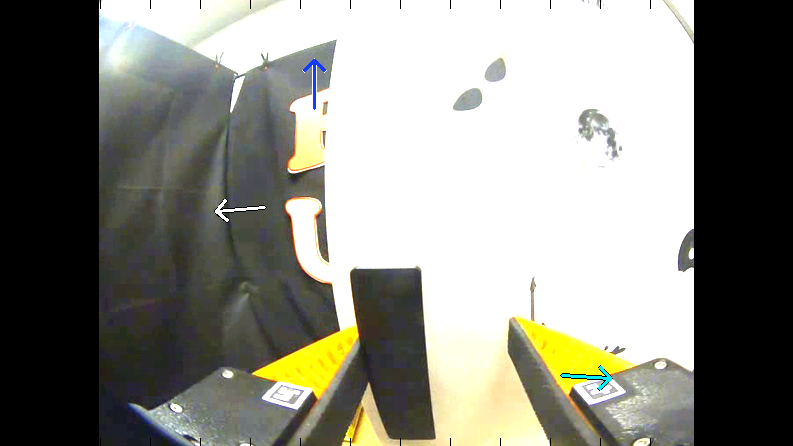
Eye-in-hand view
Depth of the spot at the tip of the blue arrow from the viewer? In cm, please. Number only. 80.5
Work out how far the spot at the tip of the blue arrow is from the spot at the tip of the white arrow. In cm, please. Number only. 66.4
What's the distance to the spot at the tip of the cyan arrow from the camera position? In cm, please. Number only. 6.2
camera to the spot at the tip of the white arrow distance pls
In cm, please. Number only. 84.3
